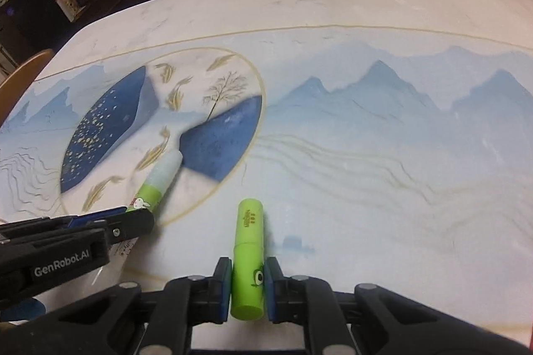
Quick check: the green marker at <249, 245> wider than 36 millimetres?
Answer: Nope
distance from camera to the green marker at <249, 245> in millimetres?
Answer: 155 millimetres
